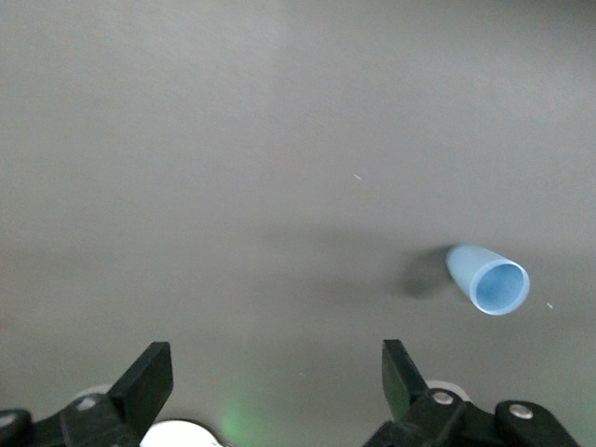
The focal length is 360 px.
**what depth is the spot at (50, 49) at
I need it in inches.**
Depth: 17.9 inches.

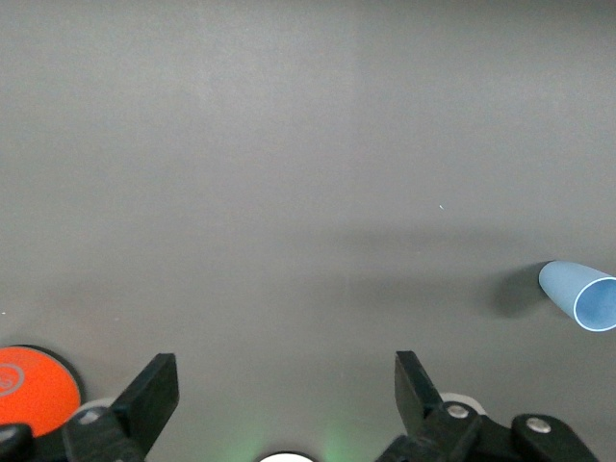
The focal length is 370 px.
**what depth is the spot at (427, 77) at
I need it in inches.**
Depth: 20.2 inches.

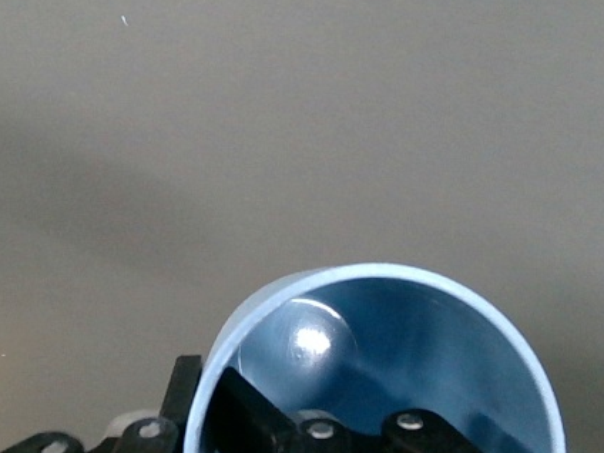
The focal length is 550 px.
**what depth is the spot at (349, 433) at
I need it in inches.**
Depth: 4.6 inches.

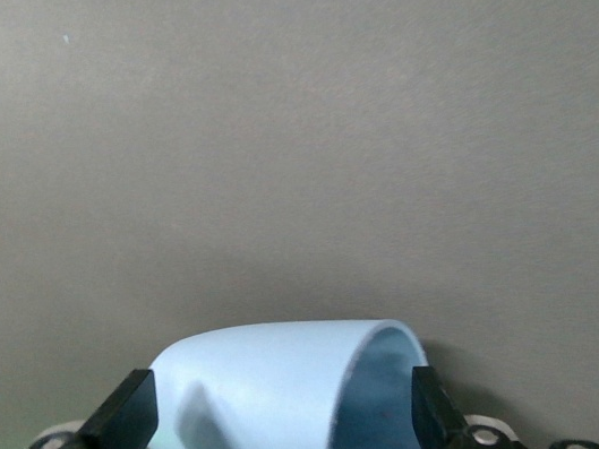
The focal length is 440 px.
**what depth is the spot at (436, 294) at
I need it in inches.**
Depth: 6.8 inches.

